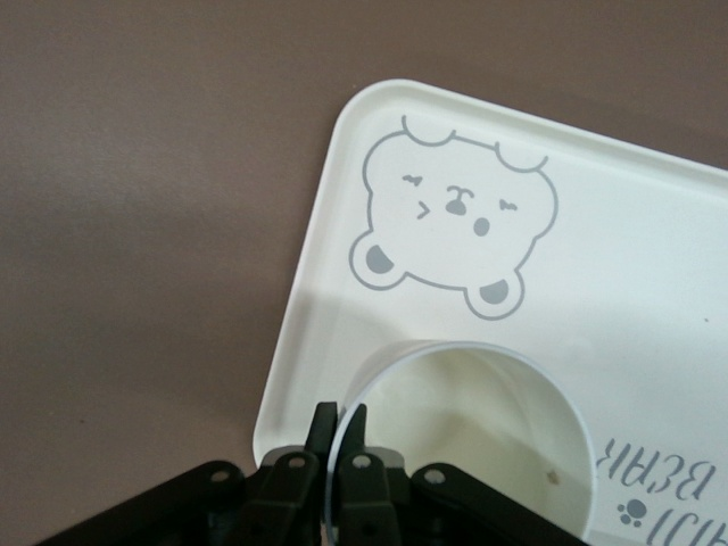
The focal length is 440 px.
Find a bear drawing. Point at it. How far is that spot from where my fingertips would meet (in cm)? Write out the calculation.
Where the fingertips would meet: pixel (339, 444), depth ≈ 16.4 cm
Bear drawing: pixel (455, 221), depth ≈ 23.0 cm
Ahead = object depth - fingertip depth = 23.0 - 16.4 = 6.6 cm
Right of the fingertips ≈ 5.6 cm
Down from the fingertips ≈ -9.2 cm
Straight-line distance = √(ahead² + right² + down²) = √(6.6² + 5.6² + (-9.2)²) = 12.6 cm
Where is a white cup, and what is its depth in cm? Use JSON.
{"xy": [477, 439], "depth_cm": 19.7}
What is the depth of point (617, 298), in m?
0.233
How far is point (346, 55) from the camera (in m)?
0.228
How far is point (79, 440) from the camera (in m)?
0.235
